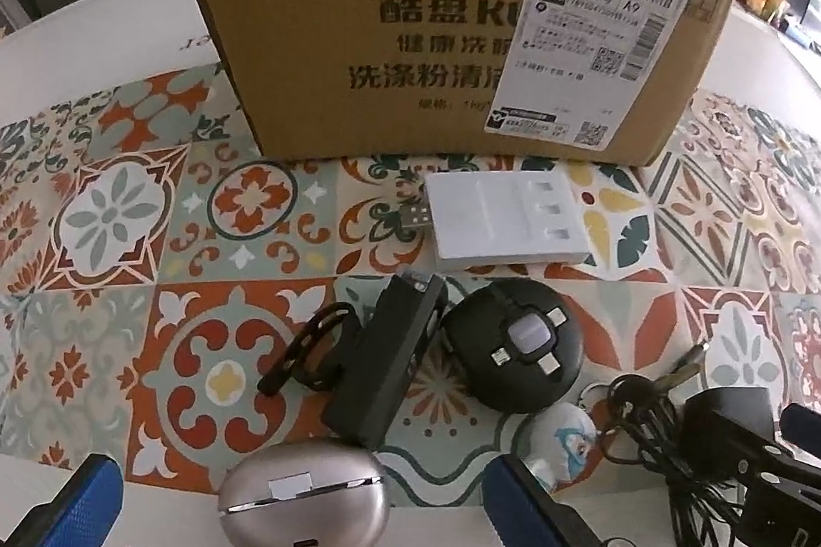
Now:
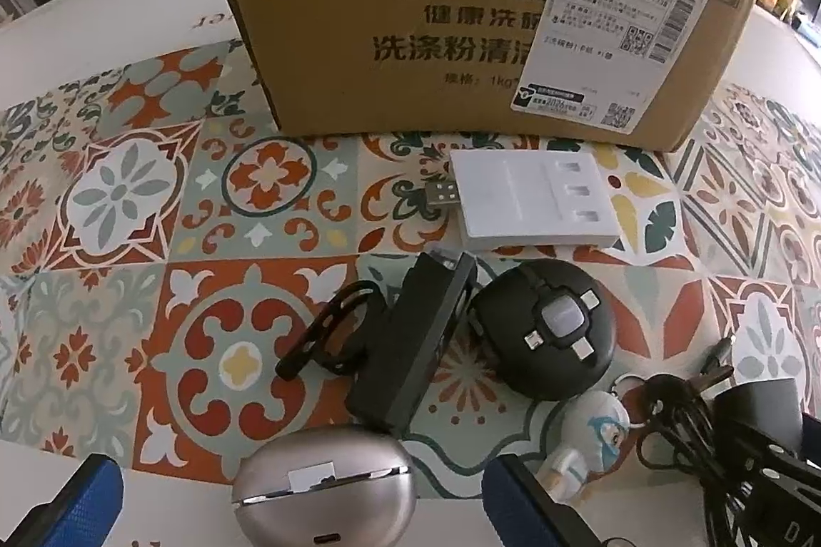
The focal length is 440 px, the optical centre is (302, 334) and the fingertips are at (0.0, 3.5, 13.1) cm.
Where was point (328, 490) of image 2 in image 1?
[309, 498]
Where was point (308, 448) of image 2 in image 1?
[288, 459]
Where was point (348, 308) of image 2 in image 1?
[326, 328]
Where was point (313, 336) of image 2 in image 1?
[292, 355]
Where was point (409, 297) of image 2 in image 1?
[382, 317]
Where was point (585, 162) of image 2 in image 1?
[558, 182]
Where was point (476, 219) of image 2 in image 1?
[448, 241]
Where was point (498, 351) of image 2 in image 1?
[467, 367]
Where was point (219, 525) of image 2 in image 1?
[206, 533]
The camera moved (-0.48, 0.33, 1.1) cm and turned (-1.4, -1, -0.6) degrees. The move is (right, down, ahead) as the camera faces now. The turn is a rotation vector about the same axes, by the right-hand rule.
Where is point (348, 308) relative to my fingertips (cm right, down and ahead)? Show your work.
In image 1: (326, 328)
Lens distortion: small
With the camera's turn undone = (326, 328) rotated by (1.4, 1, 0.6) degrees = (334, 318)
Shift in x = 334 - 348 = -14 px
Pixels from centre = 334 - 302 = 32 px
Depth = (focal length * move right - pixels from centre * move ahead) / shift = (440 * (-0.48) - 32 * 1.1) / (-14) = (-211.2 - 35.2) / (-14) = -246.4 / (-14) = 17.6 cm
Right of the camera = (x - centre x) * depth / focal length = (348 - 302) * 17.6 / 440 = 1.8 cm
Down from the camera = (y - centre y) * depth / focal length = (308 - 334) * 17.6 / 440 = -1.0 cm
Offset = (right, down, depth) - fingertips = (1.8, -1.0, 17.6) - (0.0, 3.5, 13.1) = (1.8, -4.5, 4.5) cm
If I closed now, would that point be between the fingertips? no
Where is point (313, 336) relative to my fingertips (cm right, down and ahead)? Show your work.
In image 1: (292, 355)
Lens distortion: small
With the camera's turn undone = (292, 355) rotated by (1.4, 1, 0.6) degrees = (300, 344)
Shift in x = 300 - 313 = -13 px
Pixels from centre = 300 - 302 = -2 px
Depth = (focal length * move right - pixels from centre * move ahead) / shift = (440 * (-0.48) - (-2) * 1.1) / (-13) = (-211.2 - (-2.2)) / (-13) = -209 / (-13) = 16.1 cm
Right of the camera = (x - centre x) * depth / focal length = (313 - 302) * 16.1 / 440 = 0.4 cm
Down from the camera = (y - centre y) * depth / focal length = (336 - 334) * 16.1 / 440 = 0.1 cm
Offset = (right, down, depth) - fingertips = (0.4, 0.1, 16.1) - (0.0, 3.5, 13.1) = (0.4, -3.4, 3.0) cm
If I closed now, would that point be between the fingertips? no
